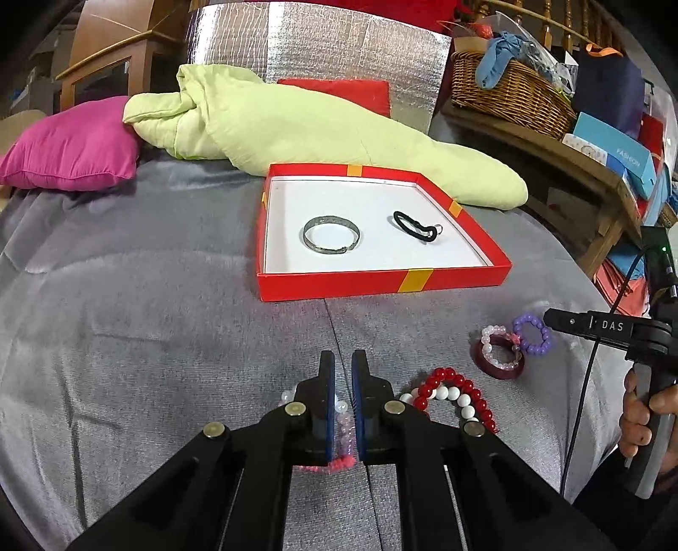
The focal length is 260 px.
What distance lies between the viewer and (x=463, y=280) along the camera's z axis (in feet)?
0.786

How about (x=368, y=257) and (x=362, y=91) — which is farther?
(x=362, y=91)

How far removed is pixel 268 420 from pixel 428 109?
1.146 meters

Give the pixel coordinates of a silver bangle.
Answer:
[331,234]

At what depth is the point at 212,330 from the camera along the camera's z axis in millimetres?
173

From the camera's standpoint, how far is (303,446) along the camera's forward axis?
6.8cm

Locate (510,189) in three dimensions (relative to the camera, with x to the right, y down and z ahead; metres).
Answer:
(0.384, -0.225, 0.456)

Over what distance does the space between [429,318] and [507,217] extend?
1.485 feet

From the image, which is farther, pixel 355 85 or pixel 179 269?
pixel 355 85

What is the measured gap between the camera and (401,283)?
0.732 feet

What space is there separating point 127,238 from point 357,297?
286 mm

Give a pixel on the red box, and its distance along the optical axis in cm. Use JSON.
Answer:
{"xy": [381, 279], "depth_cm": 21.5}

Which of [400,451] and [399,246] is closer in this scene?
[400,451]

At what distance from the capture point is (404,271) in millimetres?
213

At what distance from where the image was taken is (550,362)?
0.618 ft

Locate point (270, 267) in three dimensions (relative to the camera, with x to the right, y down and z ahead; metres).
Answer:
(-0.063, -0.022, 0.235)

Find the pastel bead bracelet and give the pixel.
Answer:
[344,424]

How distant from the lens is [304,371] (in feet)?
0.531

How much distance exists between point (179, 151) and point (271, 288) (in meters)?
0.353

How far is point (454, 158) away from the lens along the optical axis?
0.429 m
